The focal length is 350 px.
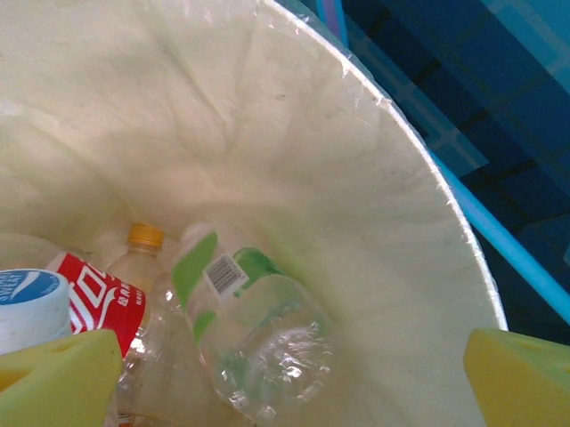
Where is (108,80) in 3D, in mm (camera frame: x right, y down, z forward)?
(-75, -58, 146)

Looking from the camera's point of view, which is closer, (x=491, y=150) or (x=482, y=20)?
(x=482, y=20)

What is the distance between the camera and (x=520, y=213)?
219mm

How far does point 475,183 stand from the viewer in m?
0.225

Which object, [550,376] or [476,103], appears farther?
[476,103]

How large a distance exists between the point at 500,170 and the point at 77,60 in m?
0.224

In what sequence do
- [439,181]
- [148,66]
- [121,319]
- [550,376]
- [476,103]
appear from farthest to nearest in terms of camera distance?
[476,103] > [121,319] > [148,66] > [439,181] > [550,376]

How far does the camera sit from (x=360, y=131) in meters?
0.113

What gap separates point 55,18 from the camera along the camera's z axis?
11.6cm

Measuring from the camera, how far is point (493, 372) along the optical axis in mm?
82

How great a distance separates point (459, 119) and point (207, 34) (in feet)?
0.496

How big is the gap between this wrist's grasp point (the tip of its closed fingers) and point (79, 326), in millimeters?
103

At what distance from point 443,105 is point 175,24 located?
0.498ft

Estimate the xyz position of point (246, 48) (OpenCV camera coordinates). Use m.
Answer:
(-0.013, -0.056, 0.115)

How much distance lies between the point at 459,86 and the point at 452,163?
0.054 meters

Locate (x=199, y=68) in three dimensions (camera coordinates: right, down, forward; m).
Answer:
(-0.033, -0.056, 0.131)

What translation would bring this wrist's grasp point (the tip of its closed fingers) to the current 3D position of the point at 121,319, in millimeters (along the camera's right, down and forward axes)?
(-78, 13, 67)

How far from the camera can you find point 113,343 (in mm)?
90

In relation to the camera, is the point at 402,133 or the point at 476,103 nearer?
the point at 402,133

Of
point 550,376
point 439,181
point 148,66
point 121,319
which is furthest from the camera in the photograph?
point 121,319

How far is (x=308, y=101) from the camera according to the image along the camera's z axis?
12.0 centimetres

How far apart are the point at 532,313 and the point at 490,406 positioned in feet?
0.705

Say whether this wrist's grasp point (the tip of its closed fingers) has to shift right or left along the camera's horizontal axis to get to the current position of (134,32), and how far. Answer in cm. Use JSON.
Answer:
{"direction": "left", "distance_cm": 5.5}

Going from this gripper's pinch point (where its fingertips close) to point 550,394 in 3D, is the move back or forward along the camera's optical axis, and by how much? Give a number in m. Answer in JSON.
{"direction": "back", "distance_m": 0.028}

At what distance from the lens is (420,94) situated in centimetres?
20.2

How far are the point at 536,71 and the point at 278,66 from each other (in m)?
0.123

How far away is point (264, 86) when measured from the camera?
12.6cm
